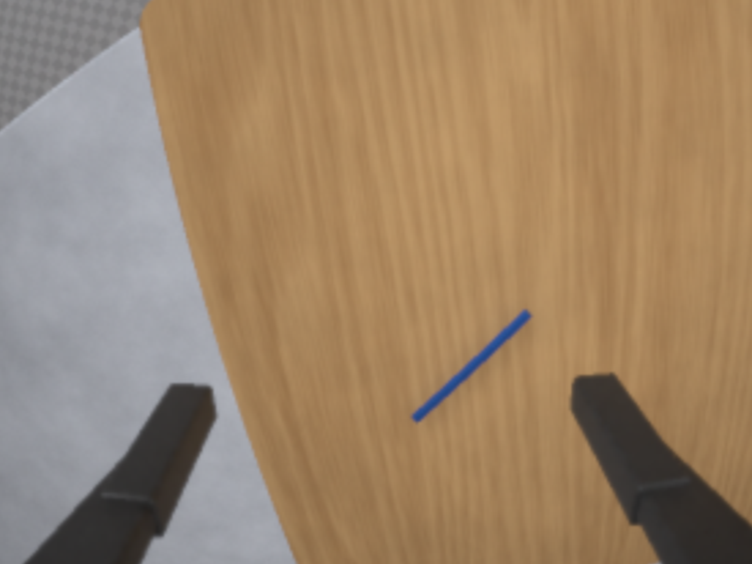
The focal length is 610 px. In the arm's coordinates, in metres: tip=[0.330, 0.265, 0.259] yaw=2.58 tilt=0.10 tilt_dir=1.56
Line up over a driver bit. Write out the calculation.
Driver bit: pixel (471, 365)
Where the gripper would land: (368, 188)
Error right in the image ≈ 0.049 m
Error up in the image ≈ -0.091 m
Image right, in the arm's axes = (cos(yaw), sin(yaw)) = (cos(2.58), sin(2.58)) = (-0.846, 0.533)
Image up, in the arm's axes = (-sin(yaw), cos(yaw)) = (-0.533, -0.846)
Move = error right * image right + error up * image up = 0.049 * (-0.846, 0.533) + (-0.091) * (-0.533, -0.846) = (0.007, 0.103) m
Target = tip + move = (0.330, 0.265) + (0.007, 0.103) = (0.337, 0.368) m
Distance to move = sqrt(0.007^2 + 0.103^2) = 0.103 m
Already lined up (within 0.02 m)? 0.103 >= 0.02, so no
